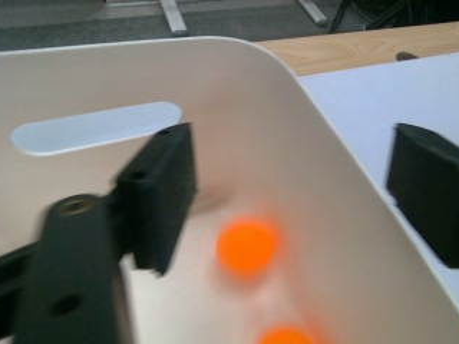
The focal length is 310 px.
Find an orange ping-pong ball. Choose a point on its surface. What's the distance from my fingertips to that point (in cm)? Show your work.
Where the fingertips would meet: at (286, 158), depth: about 10.8 cm
Orange ping-pong ball: at (245, 247), depth: about 23.5 cm
Ahead = object depth - fingertip depth = 23.5 - 10.8 = 12.7 cm
Right of the fingertips: about -2.5 cm
Down from the fingertips: about 6.1 cm
Total distance = sqrt(ahead^2 + right^2 + down^2) = sqrt(12.7^2 + (-2.5)^2 + 6.1^2) = 14.3 cm
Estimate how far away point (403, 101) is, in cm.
39.8
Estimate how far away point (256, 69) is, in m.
0.163
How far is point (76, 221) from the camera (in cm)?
6.7
